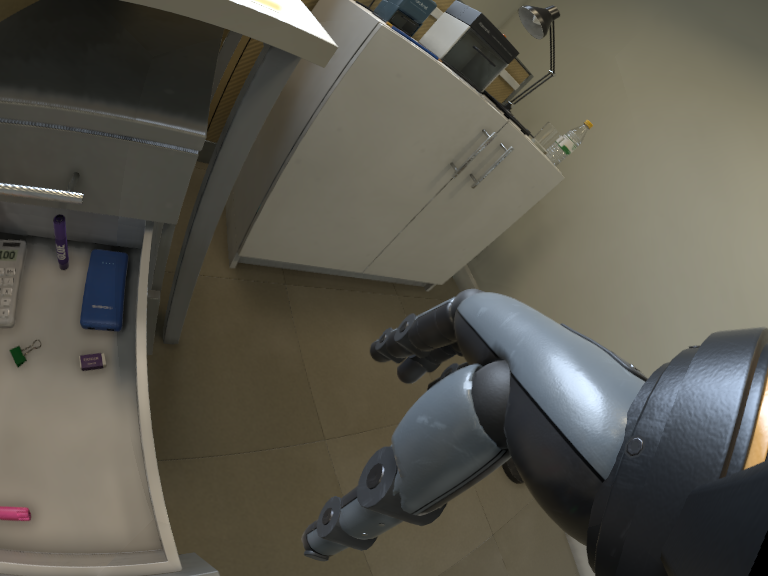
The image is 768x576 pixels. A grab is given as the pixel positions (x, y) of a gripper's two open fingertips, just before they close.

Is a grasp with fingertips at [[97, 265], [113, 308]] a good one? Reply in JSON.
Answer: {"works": false, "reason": "too_narrow"}

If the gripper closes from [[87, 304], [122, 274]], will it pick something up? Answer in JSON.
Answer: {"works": false, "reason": "too_narrow"}

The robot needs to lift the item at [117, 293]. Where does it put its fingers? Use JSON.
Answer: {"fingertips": [[79, 288], [130, 293]]}

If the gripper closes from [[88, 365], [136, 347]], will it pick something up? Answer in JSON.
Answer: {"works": false, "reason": "finger_hits_object"}

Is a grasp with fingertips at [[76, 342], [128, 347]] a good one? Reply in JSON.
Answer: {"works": false, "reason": "misses"}

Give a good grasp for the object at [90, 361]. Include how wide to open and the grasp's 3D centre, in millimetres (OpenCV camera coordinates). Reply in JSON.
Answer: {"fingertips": [[92, 349], [95, 377]], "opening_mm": 42, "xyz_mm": [-394, 102, 339]}

